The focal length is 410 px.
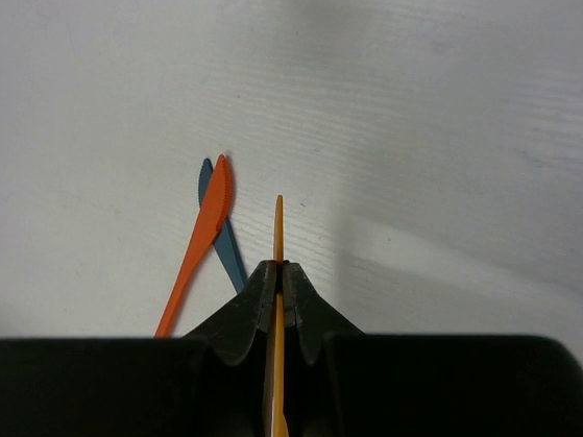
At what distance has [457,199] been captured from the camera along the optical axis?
163 millimetres

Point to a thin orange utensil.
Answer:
(278, 225)

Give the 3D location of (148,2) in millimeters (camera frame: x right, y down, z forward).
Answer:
(-69, -104, 192)

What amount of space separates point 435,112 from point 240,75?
0.282 ft

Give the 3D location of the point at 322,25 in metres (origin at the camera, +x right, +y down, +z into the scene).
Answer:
(0.013, -0.078, 0.165)

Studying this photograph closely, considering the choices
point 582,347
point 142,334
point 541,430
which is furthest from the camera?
point 142,334

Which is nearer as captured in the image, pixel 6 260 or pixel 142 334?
pixel 142 334

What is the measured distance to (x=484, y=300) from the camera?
0.17 m

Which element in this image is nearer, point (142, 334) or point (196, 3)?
point (196, 3)

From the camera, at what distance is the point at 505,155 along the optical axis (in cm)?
15.2

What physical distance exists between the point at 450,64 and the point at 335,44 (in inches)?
1.77

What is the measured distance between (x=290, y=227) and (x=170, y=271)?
0.08m

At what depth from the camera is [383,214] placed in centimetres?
17.6

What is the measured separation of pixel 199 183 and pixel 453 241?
4.80 inches

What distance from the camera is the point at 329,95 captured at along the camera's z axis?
17.1 centimetres

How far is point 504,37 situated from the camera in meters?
0.14

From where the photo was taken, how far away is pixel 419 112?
0.524 feet

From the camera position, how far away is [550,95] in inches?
5.59
